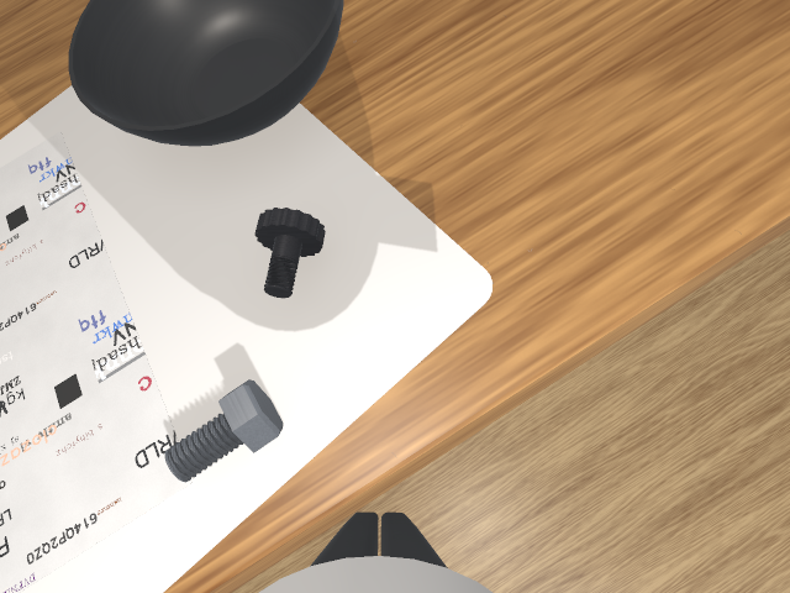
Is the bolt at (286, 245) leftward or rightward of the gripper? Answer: left
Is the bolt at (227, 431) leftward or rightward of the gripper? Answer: left
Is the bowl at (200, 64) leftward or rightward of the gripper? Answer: left
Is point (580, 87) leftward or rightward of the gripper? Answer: right
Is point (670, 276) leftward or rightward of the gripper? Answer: right
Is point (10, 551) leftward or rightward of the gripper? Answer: left
